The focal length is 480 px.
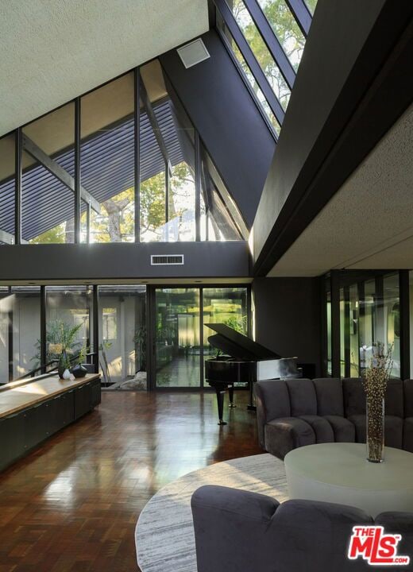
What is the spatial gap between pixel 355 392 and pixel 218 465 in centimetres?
200

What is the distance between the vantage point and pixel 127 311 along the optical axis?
11422 millimetres

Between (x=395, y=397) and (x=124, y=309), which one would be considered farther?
(x=124, y=309)

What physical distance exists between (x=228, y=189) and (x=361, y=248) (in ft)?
15.0

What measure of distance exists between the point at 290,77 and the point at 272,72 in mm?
1124

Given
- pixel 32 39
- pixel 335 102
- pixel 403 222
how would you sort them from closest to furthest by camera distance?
pixel 335 102 < pixel 403 222 < pixel 32 39

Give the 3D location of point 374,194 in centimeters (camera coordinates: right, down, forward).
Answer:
(114, -62, 327)

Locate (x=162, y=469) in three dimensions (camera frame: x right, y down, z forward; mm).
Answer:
(-494, 2051, 5395)

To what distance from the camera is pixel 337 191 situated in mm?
3203

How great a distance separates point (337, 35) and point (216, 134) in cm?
825

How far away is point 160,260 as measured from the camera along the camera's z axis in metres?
9.70

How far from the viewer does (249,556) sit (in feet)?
7.97

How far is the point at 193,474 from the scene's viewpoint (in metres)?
5.14

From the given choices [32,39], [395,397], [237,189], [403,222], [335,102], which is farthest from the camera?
[237,189]

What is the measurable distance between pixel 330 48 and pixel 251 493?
85.2 inches

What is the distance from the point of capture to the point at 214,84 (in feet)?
32.7

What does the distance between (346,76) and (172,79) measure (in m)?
9.12

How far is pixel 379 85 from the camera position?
68.7 inches

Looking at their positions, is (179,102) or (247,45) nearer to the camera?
(247,45)

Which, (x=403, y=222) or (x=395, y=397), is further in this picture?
(x=395, y=397)

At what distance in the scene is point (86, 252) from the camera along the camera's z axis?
9789 mm

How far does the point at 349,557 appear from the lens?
225 cm

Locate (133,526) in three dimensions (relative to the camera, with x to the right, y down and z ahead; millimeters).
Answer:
(-591, 1955, 3918)
